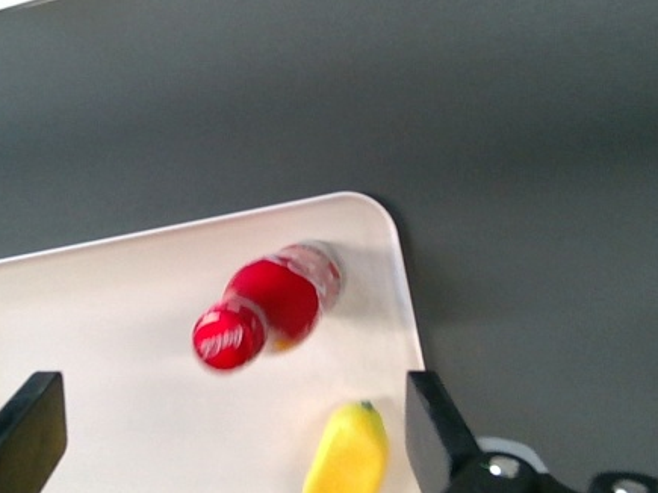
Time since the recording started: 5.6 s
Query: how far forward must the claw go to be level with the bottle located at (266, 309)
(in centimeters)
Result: 14.4 centimetres
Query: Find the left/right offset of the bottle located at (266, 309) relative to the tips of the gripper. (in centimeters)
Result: 1.0 centimetres right
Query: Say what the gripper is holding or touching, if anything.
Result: The gripper isn't holding anything between its open jaws.
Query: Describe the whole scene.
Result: A pale tray with a rounded corner rests on a dark grey surface. A red bottle with a red cap and a yellow, fruit-like object lie on the tray. The dark jaws of a gripper show at the lower edges of the view.
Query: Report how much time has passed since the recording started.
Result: 5.6 s
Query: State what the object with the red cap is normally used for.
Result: It is normally used for holding a drink.
